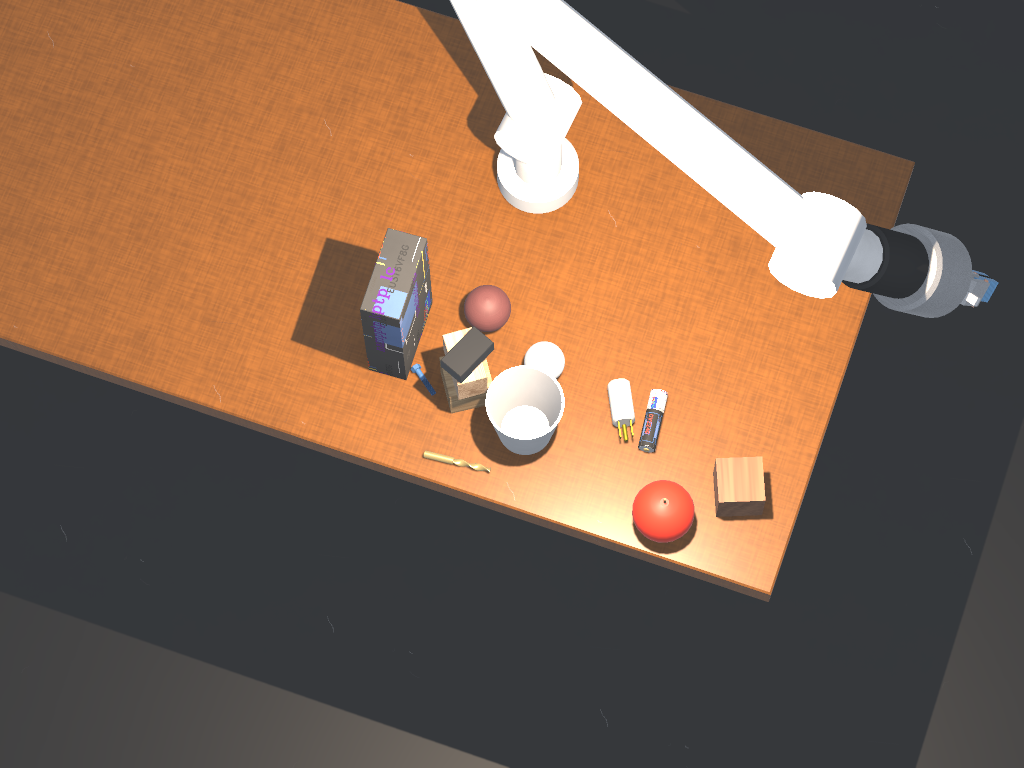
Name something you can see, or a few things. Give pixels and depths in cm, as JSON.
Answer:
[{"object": "cup", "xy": [525, 408], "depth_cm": 295.1}]

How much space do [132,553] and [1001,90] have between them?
1.362 meters

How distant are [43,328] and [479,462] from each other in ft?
1.597

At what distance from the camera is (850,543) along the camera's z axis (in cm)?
371.2

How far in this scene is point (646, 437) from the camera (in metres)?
2.924

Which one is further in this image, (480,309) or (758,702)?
(758,702)

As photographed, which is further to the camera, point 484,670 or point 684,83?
point 684,83

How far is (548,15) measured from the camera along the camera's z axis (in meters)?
2.607

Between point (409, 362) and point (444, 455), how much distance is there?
4.17 inches

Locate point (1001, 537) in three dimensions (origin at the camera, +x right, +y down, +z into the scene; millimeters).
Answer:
(644, 202, 3714)

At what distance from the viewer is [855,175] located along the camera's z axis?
3.047 meters

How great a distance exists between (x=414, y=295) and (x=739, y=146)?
0.429 metres

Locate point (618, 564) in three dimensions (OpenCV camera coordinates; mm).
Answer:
(140, 237, 3704)

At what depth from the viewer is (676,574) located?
369.9 cm

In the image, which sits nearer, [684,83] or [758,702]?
[758,702]

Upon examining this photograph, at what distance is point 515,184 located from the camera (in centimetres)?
300.7

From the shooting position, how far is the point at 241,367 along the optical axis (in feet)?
9.755

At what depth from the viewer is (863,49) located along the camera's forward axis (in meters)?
3.968
